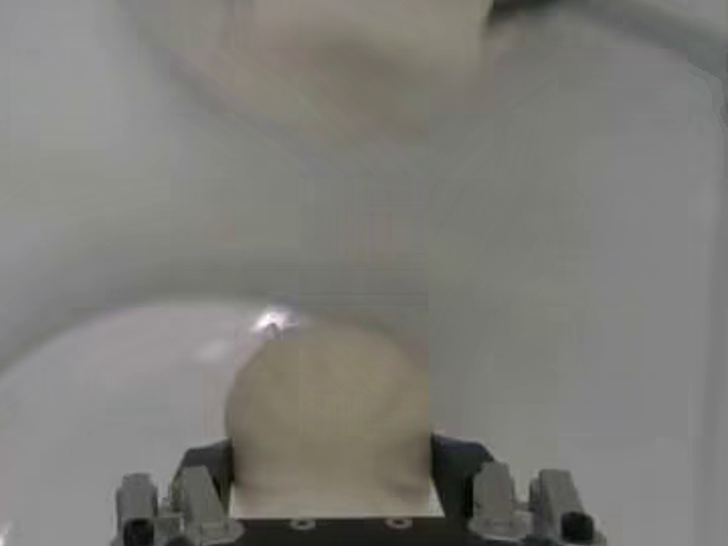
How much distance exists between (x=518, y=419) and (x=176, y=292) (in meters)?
0.227

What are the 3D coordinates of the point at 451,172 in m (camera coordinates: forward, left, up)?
(0.440, -0.055, 0.064)

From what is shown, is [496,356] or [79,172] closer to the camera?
[79,172]

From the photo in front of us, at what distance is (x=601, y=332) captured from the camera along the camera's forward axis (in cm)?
45.2

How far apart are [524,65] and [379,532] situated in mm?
383

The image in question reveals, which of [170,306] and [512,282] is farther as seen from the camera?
[512,282]

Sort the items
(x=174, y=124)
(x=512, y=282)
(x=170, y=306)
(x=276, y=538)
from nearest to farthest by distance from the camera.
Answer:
(x=276, y=538) → (x=170, y=306) → (x=174, y=124) → (x=512, y=282)

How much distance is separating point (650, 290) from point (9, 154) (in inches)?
16.26

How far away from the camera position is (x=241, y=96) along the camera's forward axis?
39.4 centimetres

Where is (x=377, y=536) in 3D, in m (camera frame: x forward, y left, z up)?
(0.155, -0.003, -0.062)

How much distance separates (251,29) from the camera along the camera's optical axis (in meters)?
0.270

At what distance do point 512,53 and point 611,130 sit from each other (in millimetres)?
86

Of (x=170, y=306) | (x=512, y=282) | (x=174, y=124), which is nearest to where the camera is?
(x=170, y=306)

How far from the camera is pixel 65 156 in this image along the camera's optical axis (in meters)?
0.371

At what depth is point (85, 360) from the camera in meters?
0.341

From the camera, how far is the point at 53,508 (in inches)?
13.20

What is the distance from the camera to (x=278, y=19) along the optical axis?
0.214 m

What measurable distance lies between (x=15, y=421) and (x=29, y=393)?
1.6 centimetres

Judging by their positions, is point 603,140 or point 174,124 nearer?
point 174,124

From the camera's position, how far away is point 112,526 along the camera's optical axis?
34.3cm

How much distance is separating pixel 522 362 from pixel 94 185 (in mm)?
285

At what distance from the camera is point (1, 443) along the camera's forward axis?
32.5 cm

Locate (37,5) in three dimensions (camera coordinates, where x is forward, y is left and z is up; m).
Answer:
(0.379, 0.191, 0.157)
